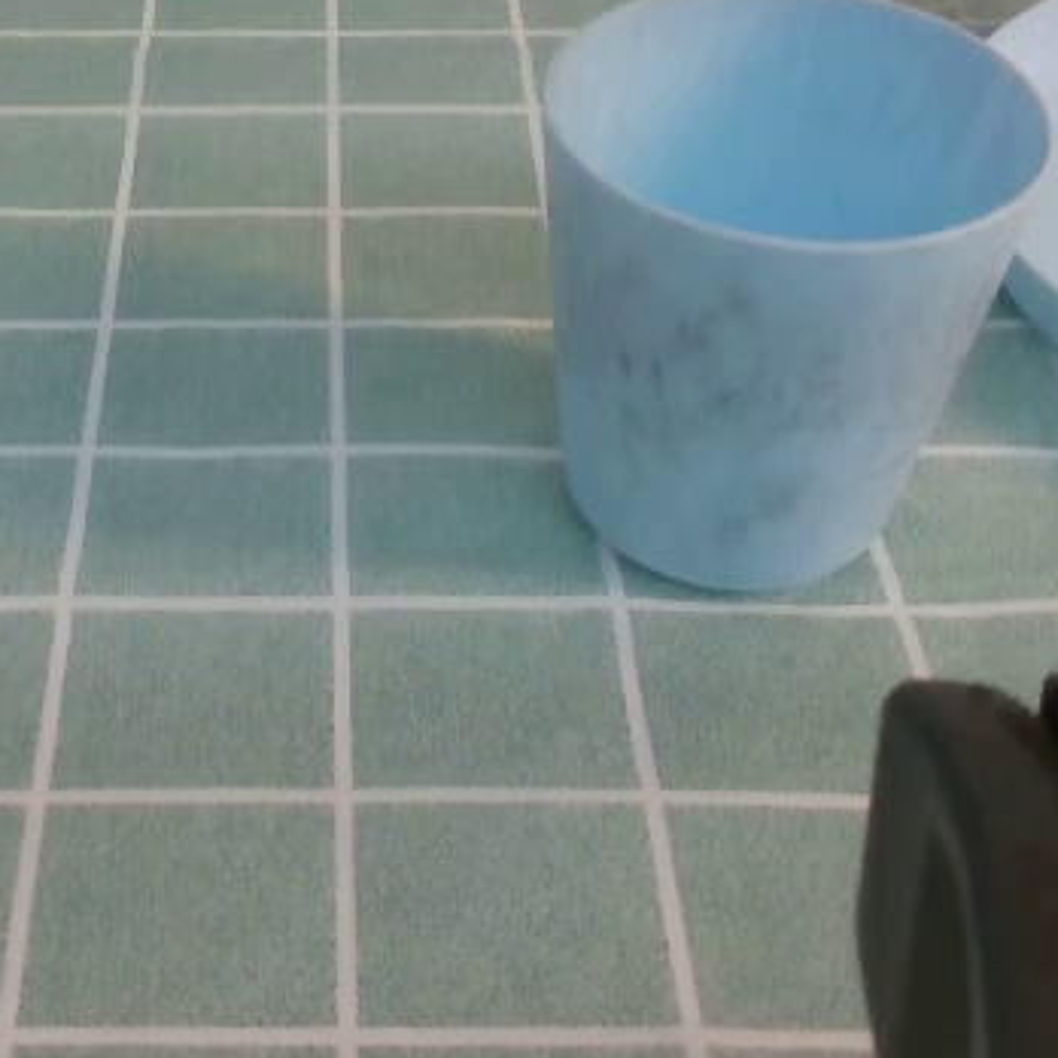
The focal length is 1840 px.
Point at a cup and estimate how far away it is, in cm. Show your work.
Position in the image: (795, 284)
Opposite edges: (551, 287), (995, 287)
Size in pixels = 995 - 551 = 444 px
Physical size ≈ 7.0 cm
Depth = focal length * physical size / size in pixels = 1840 * 7.0 / 444 = 29.0 cm
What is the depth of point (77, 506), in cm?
35.7
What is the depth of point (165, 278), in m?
0.415
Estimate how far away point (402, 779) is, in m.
0.304
